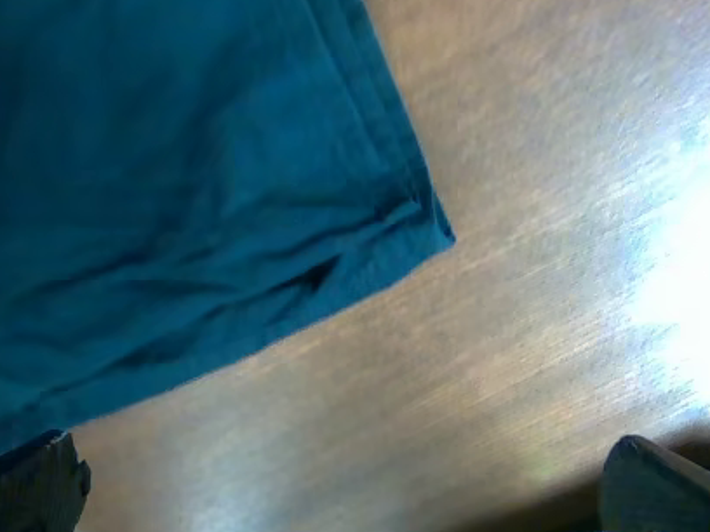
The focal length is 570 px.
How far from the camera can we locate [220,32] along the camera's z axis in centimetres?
24.2

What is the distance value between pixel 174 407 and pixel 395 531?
0.441ft

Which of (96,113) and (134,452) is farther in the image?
(134,452)

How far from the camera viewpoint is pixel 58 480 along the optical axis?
0.287 ft

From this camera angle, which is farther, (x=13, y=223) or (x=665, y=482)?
(x=13, y=223)

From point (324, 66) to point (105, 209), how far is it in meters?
0.124

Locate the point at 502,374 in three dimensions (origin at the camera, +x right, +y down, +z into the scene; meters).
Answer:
(0.070, 0.052, 0.271)

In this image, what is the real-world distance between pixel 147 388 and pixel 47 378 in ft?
0.170

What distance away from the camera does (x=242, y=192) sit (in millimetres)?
257

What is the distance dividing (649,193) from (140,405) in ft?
0.886

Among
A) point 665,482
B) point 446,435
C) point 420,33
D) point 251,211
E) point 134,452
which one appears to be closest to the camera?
point 665,482

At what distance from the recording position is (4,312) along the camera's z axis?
28.0cm

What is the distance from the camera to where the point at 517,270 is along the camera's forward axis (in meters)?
0.257

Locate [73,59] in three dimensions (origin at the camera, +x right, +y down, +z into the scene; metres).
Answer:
(-0.128, -0.094, 0.252)

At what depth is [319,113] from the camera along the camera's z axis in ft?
0.804

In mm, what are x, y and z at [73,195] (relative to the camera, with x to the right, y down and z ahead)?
(-135, -34, 265)

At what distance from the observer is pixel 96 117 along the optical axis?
25.7 cm

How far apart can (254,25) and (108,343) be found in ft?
0.548

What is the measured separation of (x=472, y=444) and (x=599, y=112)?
165mm

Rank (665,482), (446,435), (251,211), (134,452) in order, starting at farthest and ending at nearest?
1. (134,452)
2. (446,435)
3. (251,211)
4. (665,482)

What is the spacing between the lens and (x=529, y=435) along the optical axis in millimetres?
278

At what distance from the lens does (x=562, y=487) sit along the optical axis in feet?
0.927

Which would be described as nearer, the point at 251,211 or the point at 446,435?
the point at 251,211
